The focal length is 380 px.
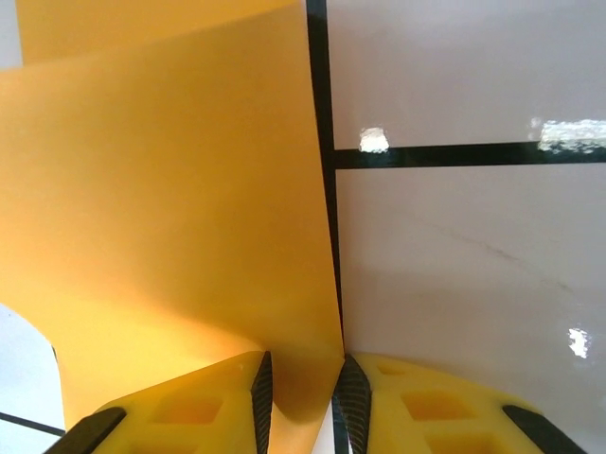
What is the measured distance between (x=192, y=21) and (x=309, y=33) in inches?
0.99

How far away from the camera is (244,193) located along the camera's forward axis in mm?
86

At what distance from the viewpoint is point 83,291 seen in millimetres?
115

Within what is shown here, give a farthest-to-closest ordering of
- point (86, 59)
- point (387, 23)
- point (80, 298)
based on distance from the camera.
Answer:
1. point (80, 298)
2. point (86, 59)
3. point (387, 23)

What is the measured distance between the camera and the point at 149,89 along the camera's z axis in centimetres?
8.5

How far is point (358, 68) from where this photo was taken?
7.0 centimetres

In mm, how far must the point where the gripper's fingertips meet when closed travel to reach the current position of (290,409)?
18

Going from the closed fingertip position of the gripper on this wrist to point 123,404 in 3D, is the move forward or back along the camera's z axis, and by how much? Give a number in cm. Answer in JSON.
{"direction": "back", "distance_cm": 2.8}

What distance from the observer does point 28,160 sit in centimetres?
10.5

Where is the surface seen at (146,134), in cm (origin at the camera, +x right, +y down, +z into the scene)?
(-3.7, -2.3, 8.9)

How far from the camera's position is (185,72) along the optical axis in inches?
3.19

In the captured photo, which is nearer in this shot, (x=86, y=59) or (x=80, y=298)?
(x=86, y=59)

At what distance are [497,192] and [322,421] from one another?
7.3 centimetres

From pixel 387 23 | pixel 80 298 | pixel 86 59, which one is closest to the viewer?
pixel 387 23

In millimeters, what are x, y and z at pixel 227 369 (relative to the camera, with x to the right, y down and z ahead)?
(-16, 29, 78)

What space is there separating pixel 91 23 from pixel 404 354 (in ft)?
0.341

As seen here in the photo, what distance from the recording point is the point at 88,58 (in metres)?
0.088

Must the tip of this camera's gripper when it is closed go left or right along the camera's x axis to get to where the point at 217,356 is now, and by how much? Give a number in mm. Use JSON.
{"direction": "left", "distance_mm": 26}

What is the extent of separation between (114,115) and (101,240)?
3.6 centimetres

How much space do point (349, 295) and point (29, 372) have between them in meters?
0.131

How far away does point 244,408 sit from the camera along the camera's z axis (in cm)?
6.5

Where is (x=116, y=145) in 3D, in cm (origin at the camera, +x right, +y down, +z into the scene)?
(-4.7, -2.2, 9.3)

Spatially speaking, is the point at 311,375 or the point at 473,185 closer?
the point at 473,185

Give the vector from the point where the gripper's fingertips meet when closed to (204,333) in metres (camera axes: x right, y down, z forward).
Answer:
(-0.030, -0.006, 0.011)

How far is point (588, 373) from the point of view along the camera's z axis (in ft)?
0.240
